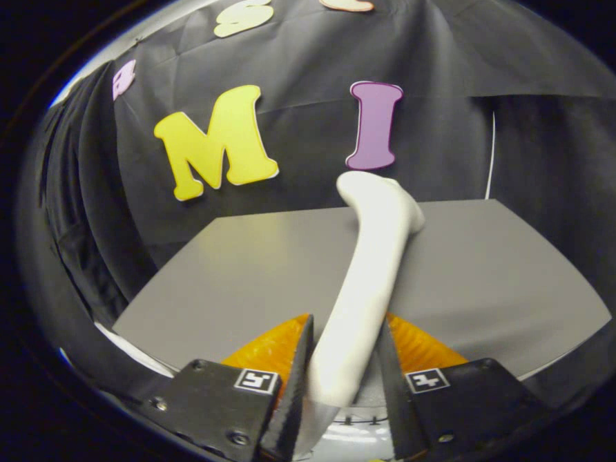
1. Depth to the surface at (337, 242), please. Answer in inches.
9.4in
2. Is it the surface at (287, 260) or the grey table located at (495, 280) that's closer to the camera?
the grey table located at (495, 280)
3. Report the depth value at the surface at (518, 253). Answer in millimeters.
142mm
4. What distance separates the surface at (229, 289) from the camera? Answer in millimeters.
202mm
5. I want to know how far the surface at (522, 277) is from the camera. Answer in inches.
4.6in
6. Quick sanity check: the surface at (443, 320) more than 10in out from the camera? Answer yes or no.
no
